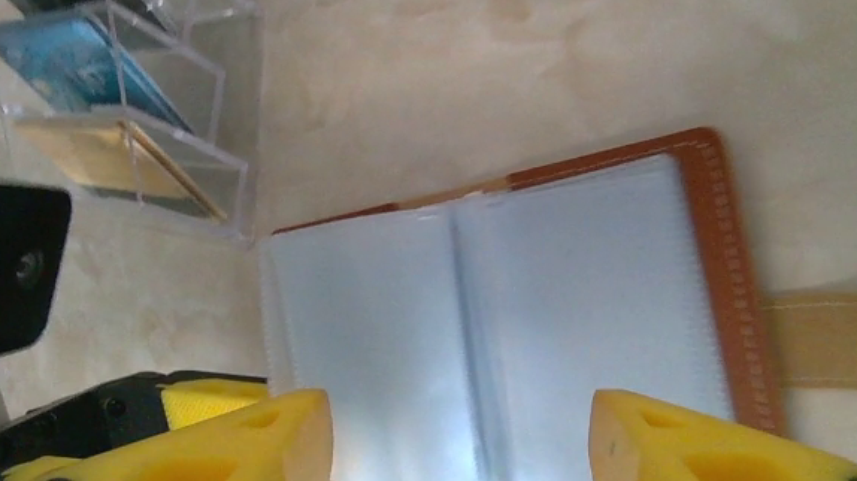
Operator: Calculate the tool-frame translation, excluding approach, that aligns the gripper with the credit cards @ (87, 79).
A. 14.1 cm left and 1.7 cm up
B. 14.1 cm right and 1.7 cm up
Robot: A.
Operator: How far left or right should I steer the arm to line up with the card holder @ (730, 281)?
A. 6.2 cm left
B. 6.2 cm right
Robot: B.
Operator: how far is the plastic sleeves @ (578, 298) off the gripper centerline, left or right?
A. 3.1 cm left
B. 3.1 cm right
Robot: B.
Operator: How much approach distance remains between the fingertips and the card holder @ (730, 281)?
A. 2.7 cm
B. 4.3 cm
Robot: B.
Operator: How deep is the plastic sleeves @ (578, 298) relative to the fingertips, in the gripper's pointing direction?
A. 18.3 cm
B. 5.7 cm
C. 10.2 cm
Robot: B.
